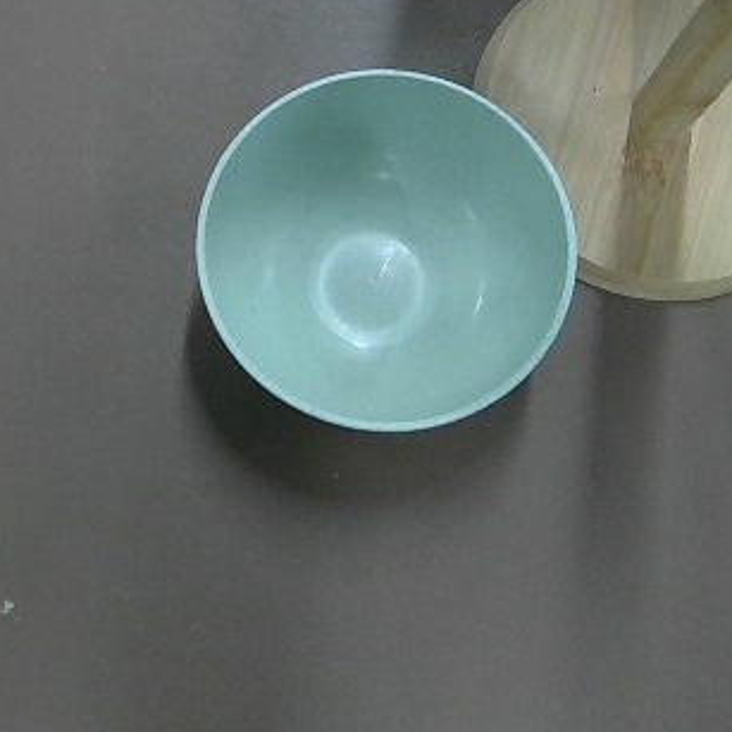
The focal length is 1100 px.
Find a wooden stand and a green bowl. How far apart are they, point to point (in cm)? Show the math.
Wooden stand: pixel (680, 96), depth ~ 40.6 cm
Green bowl: pixel (389, 234), depth ~ 44.2 cm
Difference across the image ~ 11.4 cm
Depth difference = 44.2 - 40.6 = 3.6 cm
Total distance = sqrt(difference across the image**2 + depth difference**2) = sqrt(11.4**2 + 3.6**2) = 12.0 cm
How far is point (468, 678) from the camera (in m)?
0.405
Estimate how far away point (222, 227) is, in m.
0.408
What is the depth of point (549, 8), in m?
0.468
